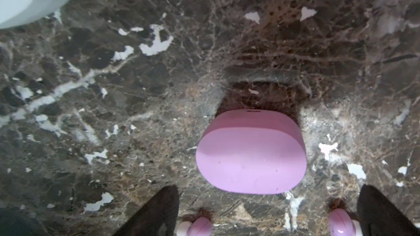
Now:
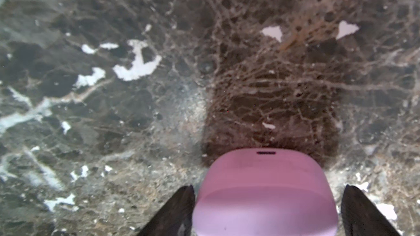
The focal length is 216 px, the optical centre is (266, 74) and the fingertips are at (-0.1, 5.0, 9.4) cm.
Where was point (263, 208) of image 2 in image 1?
[247, 147]
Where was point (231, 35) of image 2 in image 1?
[223, 20]
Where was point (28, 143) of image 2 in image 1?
[77, 105]
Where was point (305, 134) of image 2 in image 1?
[282, 98]
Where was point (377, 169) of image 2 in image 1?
[344, 131]
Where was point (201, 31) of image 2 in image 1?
[201, 17]
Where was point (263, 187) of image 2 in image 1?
[244, 130]
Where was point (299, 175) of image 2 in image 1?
[276, 123]
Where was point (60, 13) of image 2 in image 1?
[105, 6]
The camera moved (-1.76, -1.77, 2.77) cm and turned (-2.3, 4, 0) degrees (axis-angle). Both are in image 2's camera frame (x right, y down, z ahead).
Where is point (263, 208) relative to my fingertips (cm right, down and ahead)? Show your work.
Match in image 1: (247, 147)
Lens distortion: small
With the camera's turn undone = (247, 147) rotated by (2.3, -4, 0) degrees = (232, 138)
Disparity in y = 138 − 208 = -70 px
Pixels from centre = 138 − 74 = 64 px
Depth = (focal length × move down − pixels from centre × move ahead) ÷ disparity = (216 × (-1.77) − 64 × 2.77) ÷ (-70) = (-382.32 − 177.28) ÷ (-70) = -559.6 ÷ (-70) = 8.0 cm
Right of the camera ≈ -0.1 cm
Down from the camera ≈ 4.6 cm
From the fingertips = (right, down, depth) − fingertips = (-0.1, 4.6, 8.0) − (-0.1, 5.0, 9.4) = (0.0, -0.4, -1.4) cm
Between the fingers? maybe
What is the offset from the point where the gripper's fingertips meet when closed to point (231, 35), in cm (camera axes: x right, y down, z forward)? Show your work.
Match in image 1: (223, 20)
Lens distortion: small
With the camera's turn undone = (223, 20) rotated by (2.3, -4, 0) degrees = (207, 10)
Disparity in y = 10 − 35 = -25 px
Pixels from centre = 10 − 74 = -64 px
Depth = (focal length × move down − pixels from centre × move ahead) ÷ disparity = (216 × (-1.77) − (-64) × 2.77) ÷ (-25) = (-382.32 − (-177.28)) ÷ (-25) = -205.04 ÷ (-25) = 8.2 cm
Right of the camera = (x − centre x) × depth ÷ focal length = (231 − 266) × 8.2 ÷ 216 = -1.3 cm
Down from the camera = (y − centre y) × depth ÷ focal length = (35 − 74) × 8.2 ÷ 216 = -1.5 cm
From the fingertips = (right, down, depth) − fingertips = (-1.3, -1.5, 8.2) − (-0.1, 5.0, 9.4) = (-1.2, -6.5, -1.2) cm
Between the fingers? no
